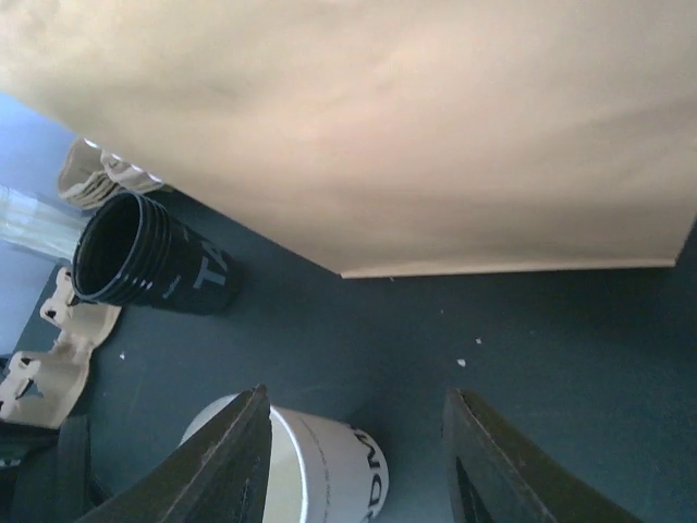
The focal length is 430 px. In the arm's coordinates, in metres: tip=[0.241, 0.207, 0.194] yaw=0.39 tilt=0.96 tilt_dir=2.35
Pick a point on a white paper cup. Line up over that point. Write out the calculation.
White paper cup: at (328, 474)
Where the gripper would land: (511, 432)
Offset right in the picture: about -0.069 m
Offset up in the picture: about -0.019 m
Picture right, in the arm's axes = (cos(yaw), sin(yaw)) = (cos(0.39), sin(0.39)) = (0.925, 0.380)
Picture up, in the arm's axes = (-sin(yaw), cos(yaw)) = (-0.380, 0.925)
Move = offset right * picture right + offset up * picture up = -0.069 * (0.925, 0.380) + (-0.019) * (-0.380, 0.925) = (-0.057, -0.044) m
Goal = tip + move = (0.241, 0.207) + (-0.057, -0.044) = (0.184, 0.163) m
Length of the move = sqrt((-0.057)^2 + (-0.044)^2) = 0.072 m
Lined up before moving (within 0.02 m)? 0.072 >= 0.02, so no
